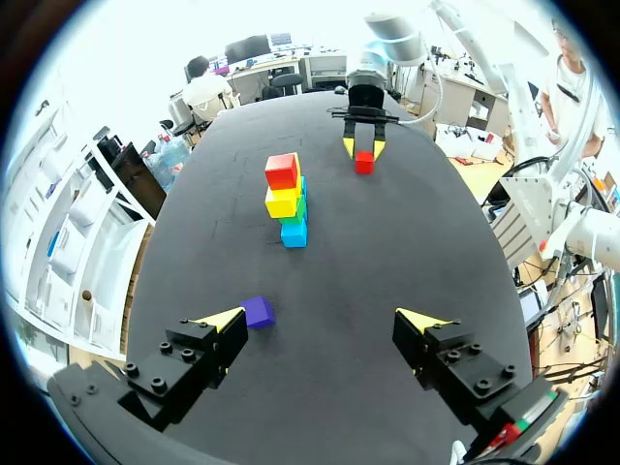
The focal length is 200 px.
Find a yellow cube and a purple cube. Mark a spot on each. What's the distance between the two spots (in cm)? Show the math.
Yellow cube: at (281, 201), depth ≈ 22.3 cm
Purple cube: at (259, 312), depth ≈ 21.4 cm
Gap across the image ≈ 12.8 cm
Depth gap = 22.3 - 21.4 = 0.9 cm
Distance = √(gap across the image² + depth gap²) = √(12.8² + 0.9²) = 12.8 cm
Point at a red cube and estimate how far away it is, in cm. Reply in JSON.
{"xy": [281, 170], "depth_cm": 20.7}
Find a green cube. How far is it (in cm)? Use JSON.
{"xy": [295, 220], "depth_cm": 26.2}
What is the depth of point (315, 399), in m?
0.178
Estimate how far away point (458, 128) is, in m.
1.489
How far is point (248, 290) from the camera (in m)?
0.260
